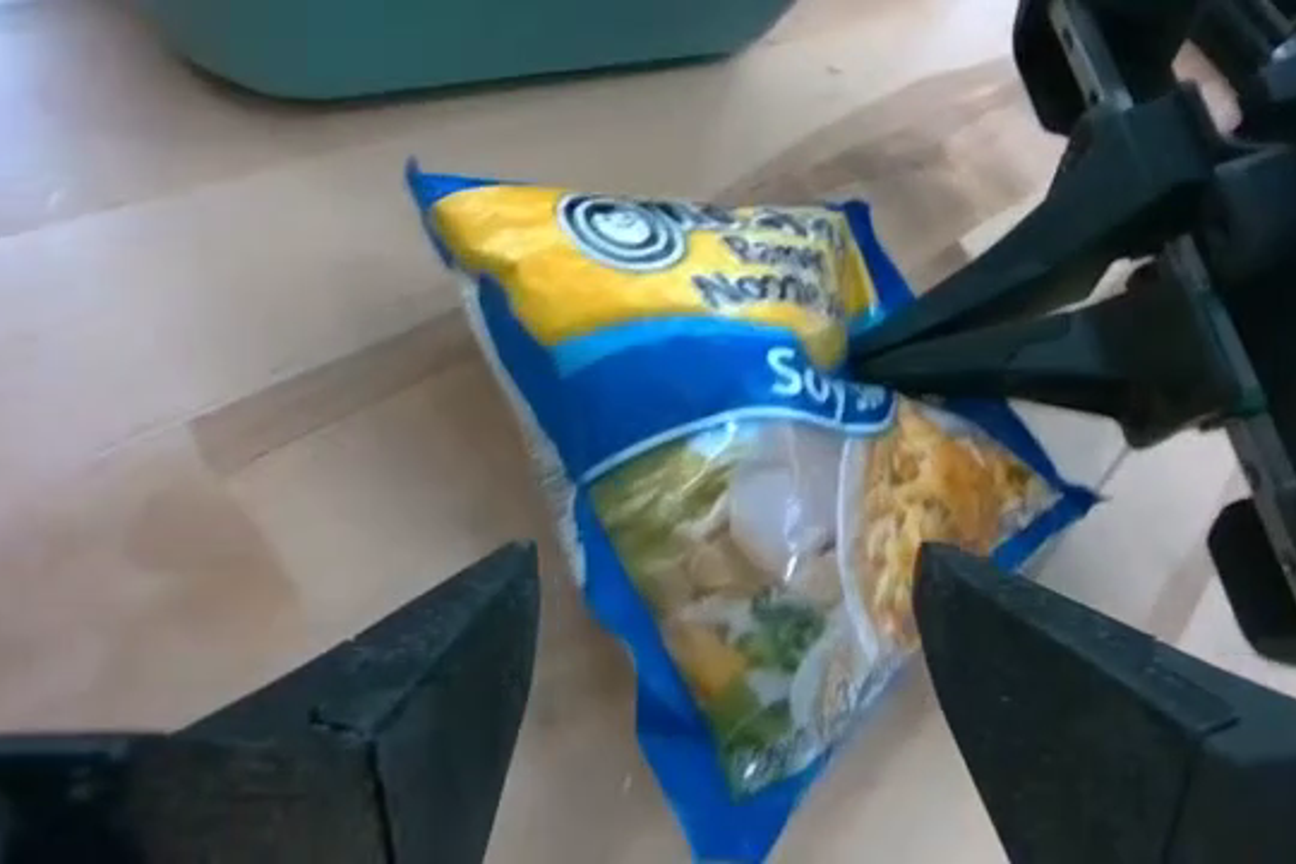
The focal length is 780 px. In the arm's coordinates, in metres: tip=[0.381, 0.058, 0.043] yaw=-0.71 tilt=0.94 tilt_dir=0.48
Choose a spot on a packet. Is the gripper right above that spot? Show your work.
Packet: at (723, 457)
Spot straight below the gripper: (661, 614)
Offset right in the image ≈ 0.007 m
Offset up in the image ≈ 0.026 m
Image right, in the arm's axes = (cos(yaw), sin(yaw)) = (cos(-0.71), sin(-0.71)) = (0.758, -0.652)
Image up, in the arm's axes = (-sin(yaw), cos(yaw)) = (0.652, 0.758)
Move = offset right * image right + offset up * image up = 0.007 * (0.758, -0.652) + 0.026 * (0.652, 0.758) = (0.022, 0.015) m
New position = tip + move = (0.381, 0.058) + (0.022, 0.015) = (0.403, 0.073) m
Length of the move = sqrt(0.022^2 + 0.015^2) = 0.027 m
Lined up (within 0.02 m)? 0.027 >= 0.02, so no
